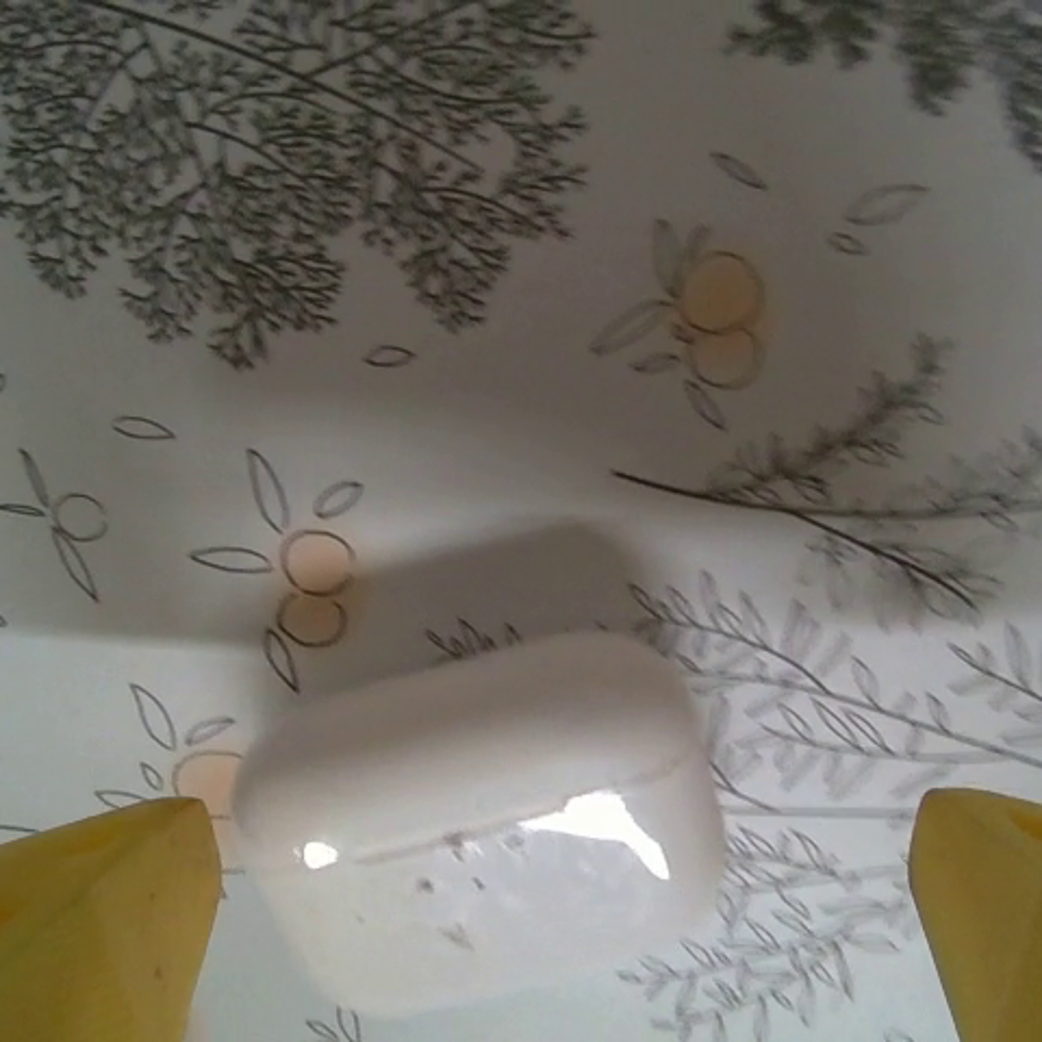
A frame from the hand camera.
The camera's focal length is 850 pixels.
distance camera the white rounded plastic charging case at column 483, row 826
Answer: 3.8 in.
How long is the white rounded plastic charging case at column 483, row 826 in actual size?
Answer: 2.2 in.
How wide do my fingers need to spread to hold the white rounded plastic charging case at column 483, row 826?
Answer: 1.6 in.
